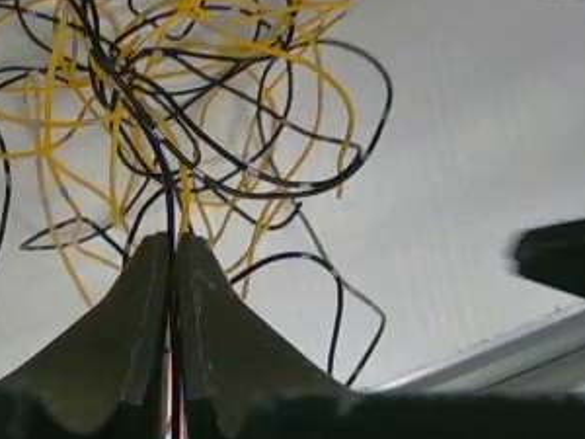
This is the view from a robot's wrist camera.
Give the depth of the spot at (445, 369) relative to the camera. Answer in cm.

33.9 cm

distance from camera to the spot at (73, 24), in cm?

23.7 cm

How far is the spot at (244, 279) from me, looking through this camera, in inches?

11.4 in

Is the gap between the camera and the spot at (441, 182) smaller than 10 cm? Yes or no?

no

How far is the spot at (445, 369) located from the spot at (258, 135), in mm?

136 mm

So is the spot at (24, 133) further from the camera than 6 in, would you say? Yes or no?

yes

